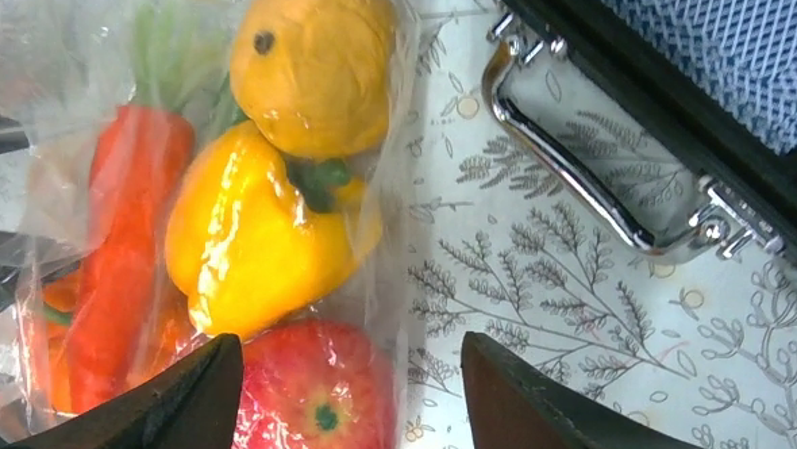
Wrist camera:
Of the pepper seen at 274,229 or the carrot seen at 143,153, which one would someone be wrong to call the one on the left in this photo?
the pepper

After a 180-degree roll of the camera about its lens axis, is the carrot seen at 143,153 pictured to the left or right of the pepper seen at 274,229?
right

